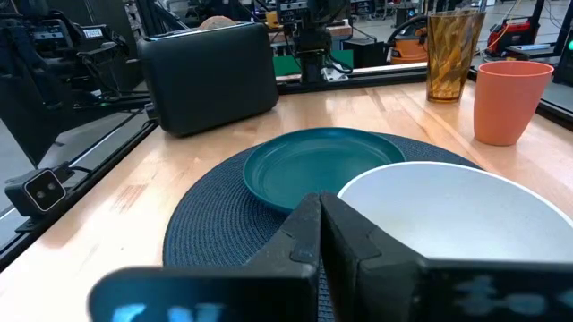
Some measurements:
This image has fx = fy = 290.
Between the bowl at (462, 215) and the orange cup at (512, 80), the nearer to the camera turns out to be the bowl.
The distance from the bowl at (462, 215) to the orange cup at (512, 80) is 22.2 centimetres.
